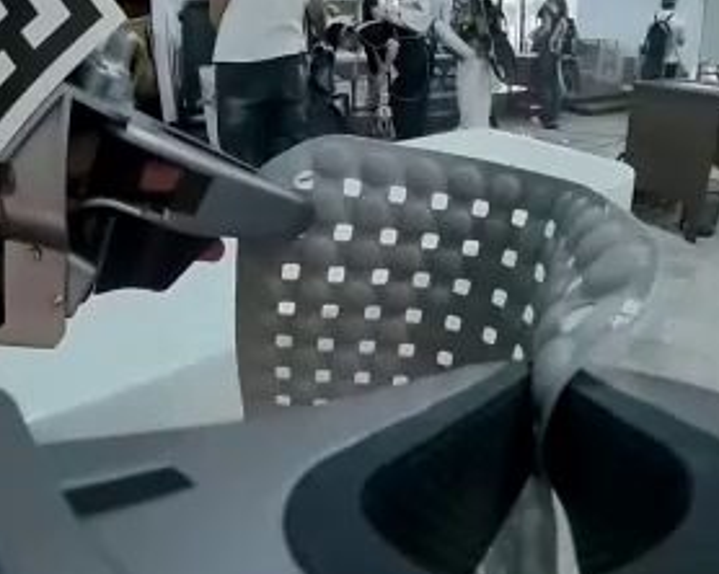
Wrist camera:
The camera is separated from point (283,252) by 9 inches.
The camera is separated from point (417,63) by 94 inches.
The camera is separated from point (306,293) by 10 inches.
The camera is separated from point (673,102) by 45 inches.
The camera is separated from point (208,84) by 92 inches.
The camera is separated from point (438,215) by 9 inches.
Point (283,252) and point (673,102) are 70 inches apart.
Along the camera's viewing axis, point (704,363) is 35 inches out.
